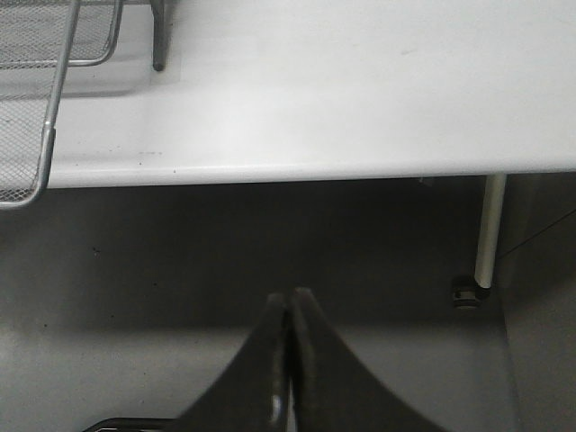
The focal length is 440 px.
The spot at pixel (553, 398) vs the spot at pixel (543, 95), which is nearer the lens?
The spot at pixel (543, 95).
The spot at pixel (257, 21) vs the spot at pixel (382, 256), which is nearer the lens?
The spot at pixel (257, 21).
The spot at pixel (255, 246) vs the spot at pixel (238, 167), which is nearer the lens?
The spot at pixel (238, 167).
